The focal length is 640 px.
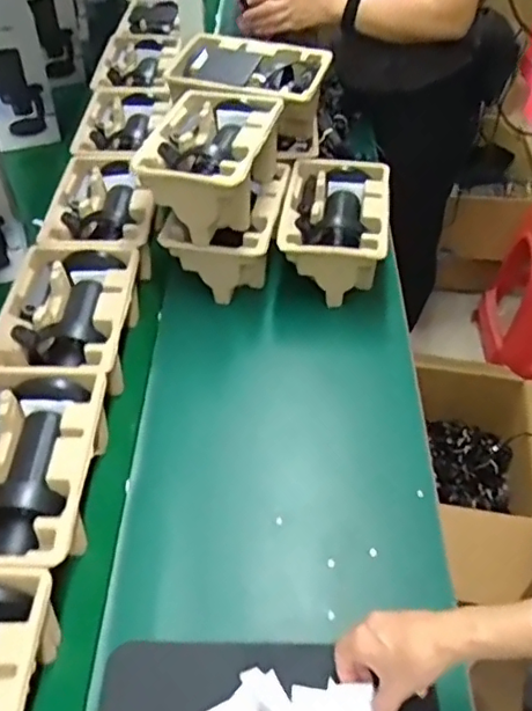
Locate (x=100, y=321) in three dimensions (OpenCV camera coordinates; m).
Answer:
(-0.198, -0.041, 0.775)

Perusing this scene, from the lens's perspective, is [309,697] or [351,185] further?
[351,185]

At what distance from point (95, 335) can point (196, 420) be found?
0.159m

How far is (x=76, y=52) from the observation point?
4.601ft

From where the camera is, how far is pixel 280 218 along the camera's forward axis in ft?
2.998

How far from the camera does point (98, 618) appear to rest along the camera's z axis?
0.640m

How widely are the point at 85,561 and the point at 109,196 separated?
574 mm

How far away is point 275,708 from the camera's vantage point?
54.7cm

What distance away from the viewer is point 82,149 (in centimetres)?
104.5

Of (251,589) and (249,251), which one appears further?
(249,251)

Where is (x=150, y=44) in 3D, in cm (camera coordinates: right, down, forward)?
(-23.8, -64.3, 135.5)

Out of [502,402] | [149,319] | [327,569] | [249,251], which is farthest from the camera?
[502,402]

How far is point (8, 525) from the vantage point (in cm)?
62.2

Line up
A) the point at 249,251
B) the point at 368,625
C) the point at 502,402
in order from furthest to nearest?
the point at 502,402 → the point at 249,251 → the point at 368,625

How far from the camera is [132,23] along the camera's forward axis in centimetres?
141.4

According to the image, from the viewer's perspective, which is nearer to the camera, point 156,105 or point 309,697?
point 309,697

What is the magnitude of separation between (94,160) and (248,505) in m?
0.602

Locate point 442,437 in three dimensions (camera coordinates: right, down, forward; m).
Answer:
(0.437, 0.202, 1.586)

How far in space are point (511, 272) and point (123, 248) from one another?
122.9 cm

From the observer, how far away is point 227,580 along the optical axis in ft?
2.215

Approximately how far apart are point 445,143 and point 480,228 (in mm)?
281

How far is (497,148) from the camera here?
2092mm

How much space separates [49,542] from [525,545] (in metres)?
0.984
